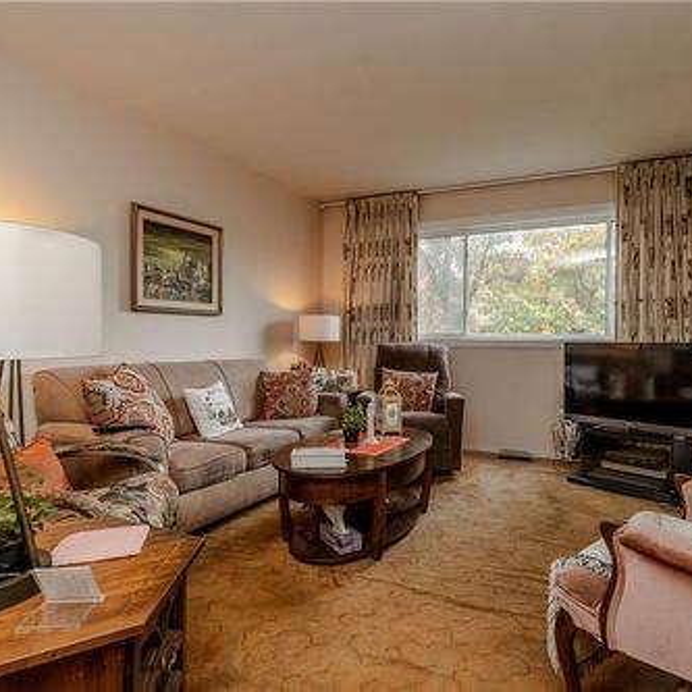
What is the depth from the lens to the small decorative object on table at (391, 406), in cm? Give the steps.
Opposite edges: (390, 378), (389, 434)
Real size across the line of sight ≈ 34.6 cm
Size in the image = sqrt((390 - 389)^2 + (434 - 378)^2) = 56 px
Focal length ≈ 500 px
Depth = focal length * real size / size in the image = 500 * 34.6 / 56 = 308.9 cm
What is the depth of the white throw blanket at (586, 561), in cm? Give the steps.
Opposite edges: (604, 540), (545, 649)
Real size across the line of sight ≈ 37.9 cm
Size in the image = sqrt((604 - 545)^2 + (649 - 540)^2) = 124 px
Depth = focal length * real size / size in the image = 500 * 37.9 / 124 = 152.8 cm
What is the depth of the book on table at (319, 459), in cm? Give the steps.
Opposite edges: (290, 458), (347, 458)
Real size across the line of sight ≈ 27.5 cm
Size in the image = 347 - 290 = 57 px
Depth = focal length * real size / size in the image = 500 * 27.5 / 57 = 241.2 cm
